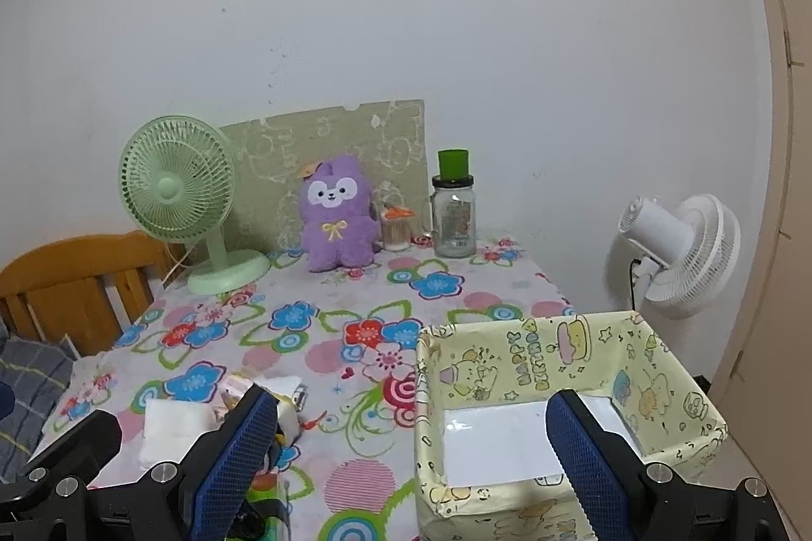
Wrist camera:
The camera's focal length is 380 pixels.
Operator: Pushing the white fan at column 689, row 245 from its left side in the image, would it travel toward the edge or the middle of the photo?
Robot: the edge
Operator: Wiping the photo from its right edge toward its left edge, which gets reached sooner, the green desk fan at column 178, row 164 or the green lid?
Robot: the green lid
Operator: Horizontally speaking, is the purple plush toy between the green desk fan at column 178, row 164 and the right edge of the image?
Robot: yes
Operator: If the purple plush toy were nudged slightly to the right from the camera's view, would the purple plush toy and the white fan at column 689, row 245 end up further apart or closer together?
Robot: closer together
